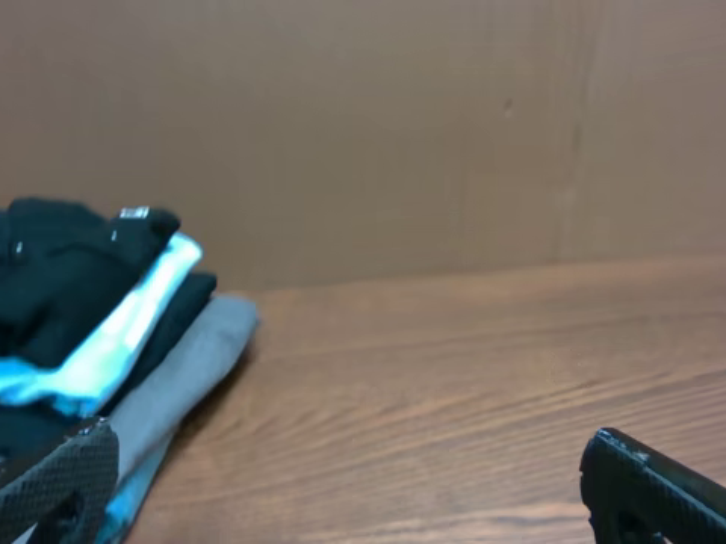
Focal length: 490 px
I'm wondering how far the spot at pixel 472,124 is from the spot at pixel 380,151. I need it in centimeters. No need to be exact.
Best guess: 12 cm.

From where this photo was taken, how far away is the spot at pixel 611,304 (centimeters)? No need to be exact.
Around 59 cm.

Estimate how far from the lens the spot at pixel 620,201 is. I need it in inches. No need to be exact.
Its depth is about 27 in.

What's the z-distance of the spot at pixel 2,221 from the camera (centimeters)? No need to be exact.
Somewhere near 38 cm.

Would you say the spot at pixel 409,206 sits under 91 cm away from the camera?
Yes

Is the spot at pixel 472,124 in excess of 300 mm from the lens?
Yes

